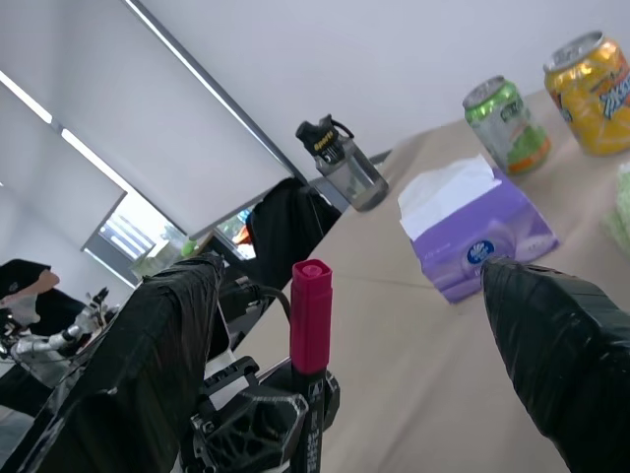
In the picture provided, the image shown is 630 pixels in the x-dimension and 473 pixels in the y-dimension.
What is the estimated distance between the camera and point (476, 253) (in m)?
0.344

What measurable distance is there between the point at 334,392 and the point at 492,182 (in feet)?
0.844

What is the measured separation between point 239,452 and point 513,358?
123mm

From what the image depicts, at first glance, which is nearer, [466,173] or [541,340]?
[541,340]

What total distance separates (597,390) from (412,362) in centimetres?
32.6

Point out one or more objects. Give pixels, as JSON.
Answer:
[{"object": "pale roller blind", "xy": [149, 109]}]

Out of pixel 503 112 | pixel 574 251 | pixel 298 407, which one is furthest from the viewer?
pixel 503 112

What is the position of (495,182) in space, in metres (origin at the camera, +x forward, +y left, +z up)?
(0.359, -0.172, 0.050)

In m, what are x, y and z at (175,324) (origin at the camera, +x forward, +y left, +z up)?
(0.068, 0.024, -0.015)

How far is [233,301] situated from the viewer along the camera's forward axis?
0.704 feet

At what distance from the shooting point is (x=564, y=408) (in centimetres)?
6.8

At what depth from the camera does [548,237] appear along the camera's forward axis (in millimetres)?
326

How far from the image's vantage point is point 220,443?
162mm

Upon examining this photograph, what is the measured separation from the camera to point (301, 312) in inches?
6.10

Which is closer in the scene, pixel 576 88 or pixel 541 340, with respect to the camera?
pixel 541 340

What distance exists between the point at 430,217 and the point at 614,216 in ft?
0.492

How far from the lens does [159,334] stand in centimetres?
6.2

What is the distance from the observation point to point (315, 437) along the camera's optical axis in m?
0.168
